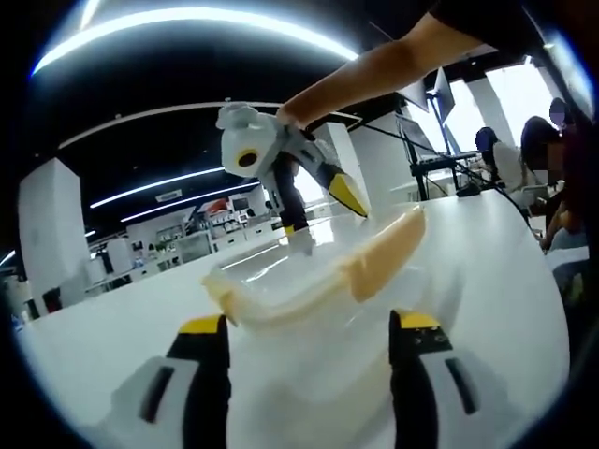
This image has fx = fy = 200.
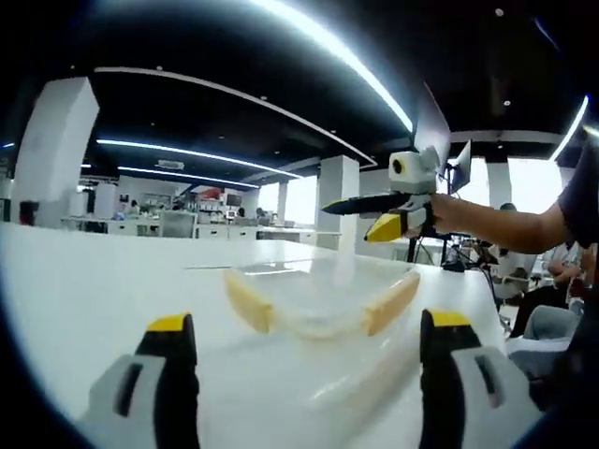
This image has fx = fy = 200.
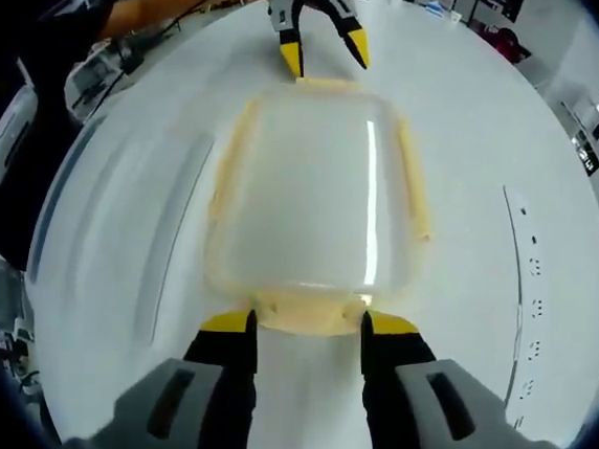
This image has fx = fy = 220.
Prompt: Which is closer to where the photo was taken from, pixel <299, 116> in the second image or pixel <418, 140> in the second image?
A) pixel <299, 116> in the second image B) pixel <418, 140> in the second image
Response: B

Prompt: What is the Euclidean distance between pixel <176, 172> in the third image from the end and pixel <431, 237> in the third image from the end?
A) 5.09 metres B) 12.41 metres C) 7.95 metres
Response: A

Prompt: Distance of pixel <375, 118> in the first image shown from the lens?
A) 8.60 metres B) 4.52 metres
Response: B

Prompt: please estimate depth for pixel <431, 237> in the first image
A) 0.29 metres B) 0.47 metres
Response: A

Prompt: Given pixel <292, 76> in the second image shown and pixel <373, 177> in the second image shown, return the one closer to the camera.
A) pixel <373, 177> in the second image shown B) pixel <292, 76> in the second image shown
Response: B

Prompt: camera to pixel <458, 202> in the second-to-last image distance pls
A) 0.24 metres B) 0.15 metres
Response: A

